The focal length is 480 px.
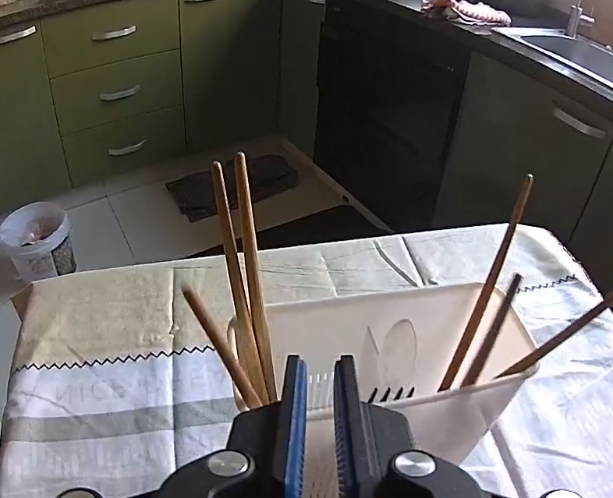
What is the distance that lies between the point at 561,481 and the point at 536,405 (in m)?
0.074

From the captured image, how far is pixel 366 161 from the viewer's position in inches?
59.97

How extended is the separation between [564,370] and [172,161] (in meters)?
1.715

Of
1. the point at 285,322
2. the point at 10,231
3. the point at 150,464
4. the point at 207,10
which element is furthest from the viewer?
the point at 207,10

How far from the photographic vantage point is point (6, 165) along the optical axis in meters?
1.412

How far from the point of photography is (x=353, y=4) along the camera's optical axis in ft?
4.220

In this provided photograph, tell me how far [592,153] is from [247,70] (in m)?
1.293

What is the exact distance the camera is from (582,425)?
0.343m

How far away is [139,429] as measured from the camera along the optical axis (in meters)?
0.333

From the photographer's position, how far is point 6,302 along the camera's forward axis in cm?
131.3

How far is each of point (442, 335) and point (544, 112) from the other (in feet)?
2.779

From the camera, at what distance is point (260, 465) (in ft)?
0.277

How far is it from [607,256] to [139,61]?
1494 mm

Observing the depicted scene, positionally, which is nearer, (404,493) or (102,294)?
(404,493)

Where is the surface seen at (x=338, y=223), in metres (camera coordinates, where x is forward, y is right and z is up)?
(1.650, 0.111, 0.089)

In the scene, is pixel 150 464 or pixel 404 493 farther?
pixel 150 464

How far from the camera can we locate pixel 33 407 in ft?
1.091

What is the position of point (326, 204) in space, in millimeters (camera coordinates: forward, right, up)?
(1733, 72, 161)

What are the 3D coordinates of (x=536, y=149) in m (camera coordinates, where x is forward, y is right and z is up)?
(0.952, 0.501, 0.220)

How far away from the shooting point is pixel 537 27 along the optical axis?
112.9cm

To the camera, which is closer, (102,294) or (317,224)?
(102,294)

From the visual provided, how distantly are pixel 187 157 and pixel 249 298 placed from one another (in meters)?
1.747

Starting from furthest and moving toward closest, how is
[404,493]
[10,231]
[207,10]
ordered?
1. [207,10]
2. [10,231]
3. [404,493]
